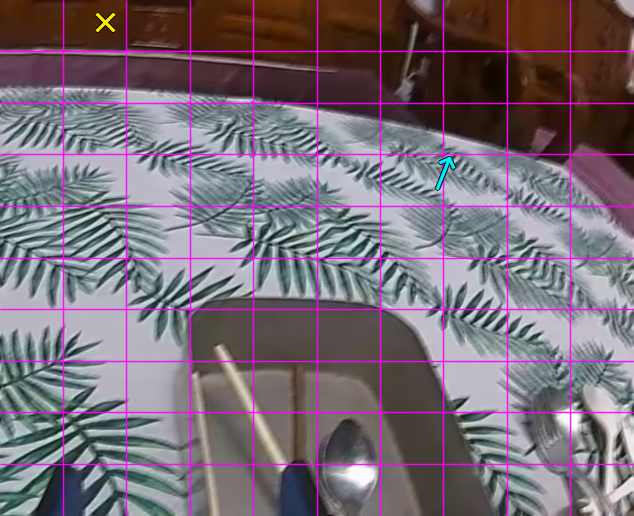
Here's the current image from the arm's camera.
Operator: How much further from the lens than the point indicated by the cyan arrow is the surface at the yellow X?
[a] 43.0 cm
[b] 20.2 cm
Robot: [a] 43.0 cm
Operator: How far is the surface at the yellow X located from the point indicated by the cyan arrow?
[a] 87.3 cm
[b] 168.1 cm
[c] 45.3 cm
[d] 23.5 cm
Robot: [a] 87.3 cm
